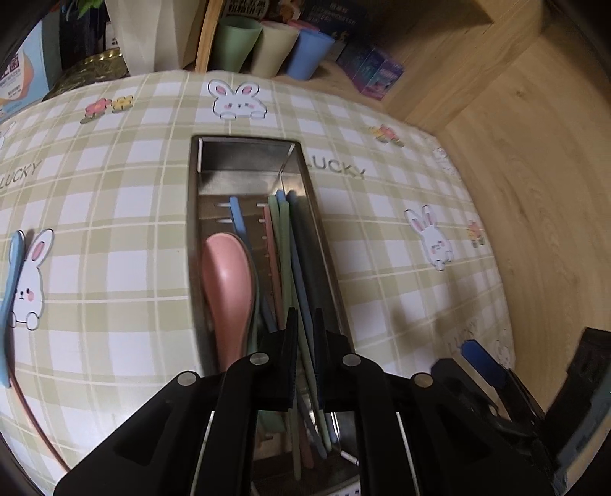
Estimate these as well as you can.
Question: How far away from the viewer does the spot at 194,307 sit? Tell me briefly.
Answer: Approximately 12 cm.

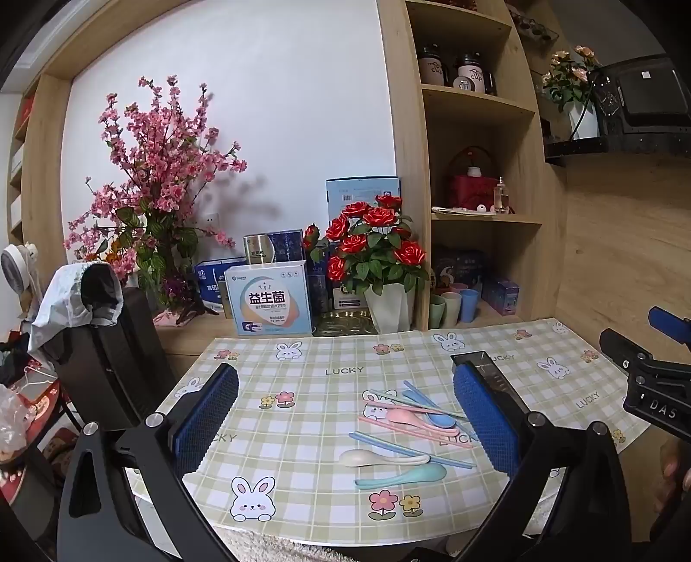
Question: How far away from the viewer does the spot at 521,231 sit? Tell me briefly.
Answer: Approximately 80 cm.

